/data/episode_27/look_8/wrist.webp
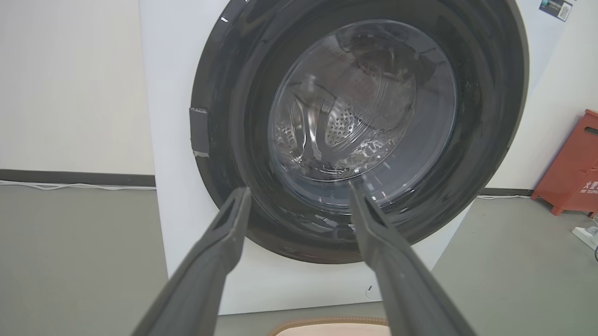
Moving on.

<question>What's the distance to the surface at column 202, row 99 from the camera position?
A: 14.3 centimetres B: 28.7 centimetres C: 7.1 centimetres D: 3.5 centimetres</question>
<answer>B</answer>
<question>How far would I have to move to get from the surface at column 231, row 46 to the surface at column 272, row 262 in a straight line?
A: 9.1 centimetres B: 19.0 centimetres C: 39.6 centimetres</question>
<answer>C</answer>
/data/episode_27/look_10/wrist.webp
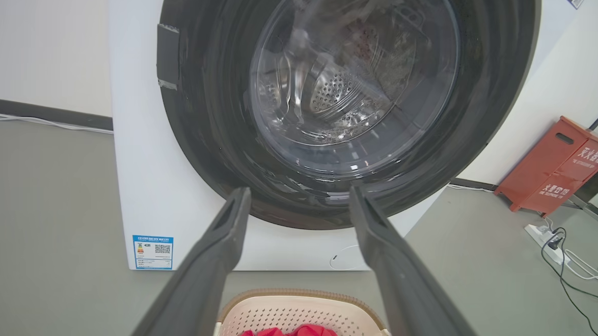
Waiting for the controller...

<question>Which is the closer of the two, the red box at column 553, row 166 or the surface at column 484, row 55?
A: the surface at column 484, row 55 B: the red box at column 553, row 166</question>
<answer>A</answer>
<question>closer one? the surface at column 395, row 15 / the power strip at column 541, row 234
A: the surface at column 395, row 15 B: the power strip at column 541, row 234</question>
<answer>A</answer>
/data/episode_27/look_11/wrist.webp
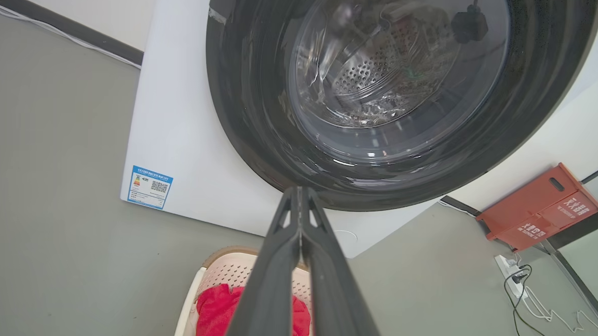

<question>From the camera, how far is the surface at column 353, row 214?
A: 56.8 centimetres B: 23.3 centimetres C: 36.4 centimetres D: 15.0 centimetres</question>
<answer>A</answer>
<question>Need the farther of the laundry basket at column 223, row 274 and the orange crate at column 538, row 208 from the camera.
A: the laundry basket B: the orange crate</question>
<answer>B</answer>
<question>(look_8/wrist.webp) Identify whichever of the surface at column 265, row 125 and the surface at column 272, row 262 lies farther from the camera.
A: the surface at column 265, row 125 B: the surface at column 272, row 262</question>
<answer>B</answer>
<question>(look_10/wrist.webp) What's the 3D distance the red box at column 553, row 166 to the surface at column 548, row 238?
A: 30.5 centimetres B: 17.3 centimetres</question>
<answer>A</answer>
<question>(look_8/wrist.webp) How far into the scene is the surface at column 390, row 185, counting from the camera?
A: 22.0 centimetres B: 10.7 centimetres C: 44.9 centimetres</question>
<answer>C</answer>
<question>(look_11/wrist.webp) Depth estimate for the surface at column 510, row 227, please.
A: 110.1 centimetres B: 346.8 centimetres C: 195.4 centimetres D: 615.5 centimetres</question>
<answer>A</answer>
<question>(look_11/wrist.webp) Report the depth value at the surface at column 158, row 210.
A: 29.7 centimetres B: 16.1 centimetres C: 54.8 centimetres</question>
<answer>C</answer>
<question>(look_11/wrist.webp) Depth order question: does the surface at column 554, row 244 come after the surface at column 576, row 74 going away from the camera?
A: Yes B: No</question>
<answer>A</answer>
